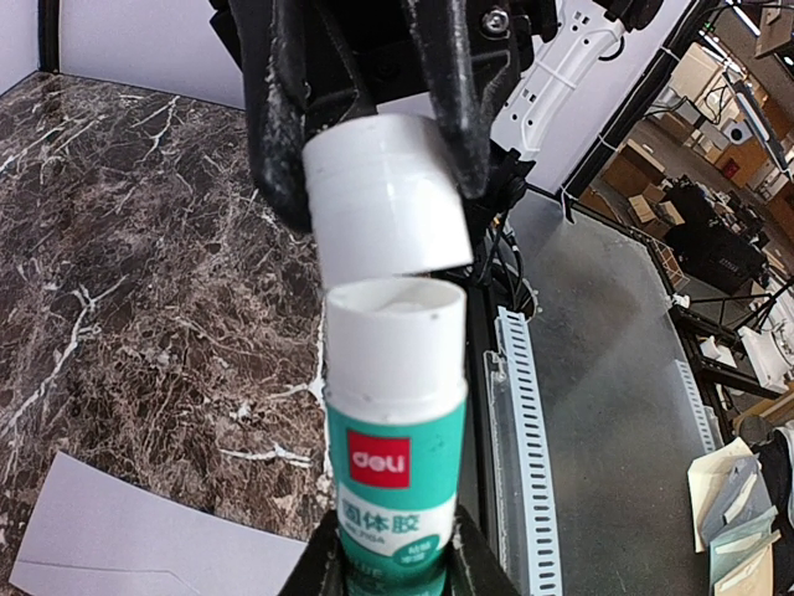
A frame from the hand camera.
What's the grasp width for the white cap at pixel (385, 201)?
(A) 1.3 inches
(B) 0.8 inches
(B) 0.8 inches
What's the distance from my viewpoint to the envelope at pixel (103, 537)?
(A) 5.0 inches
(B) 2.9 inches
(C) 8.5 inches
(C) 8.5 inches
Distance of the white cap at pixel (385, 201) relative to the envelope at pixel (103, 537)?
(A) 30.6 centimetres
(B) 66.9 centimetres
(A) 30.6 centimetres
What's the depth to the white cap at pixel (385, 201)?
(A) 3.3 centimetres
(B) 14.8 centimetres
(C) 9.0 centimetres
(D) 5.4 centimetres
(D) 5.4 centimetres
